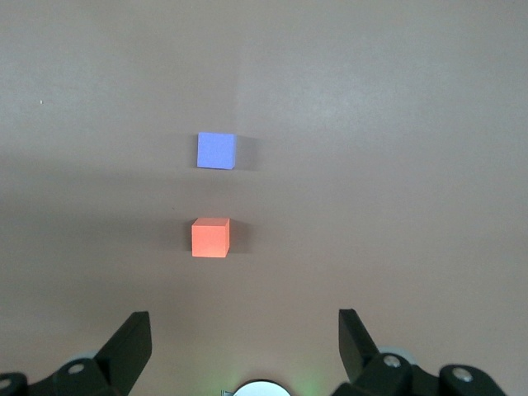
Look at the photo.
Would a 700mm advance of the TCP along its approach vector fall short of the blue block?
No.

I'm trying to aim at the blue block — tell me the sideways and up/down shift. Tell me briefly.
Just 69mm to the left and 102mm up.

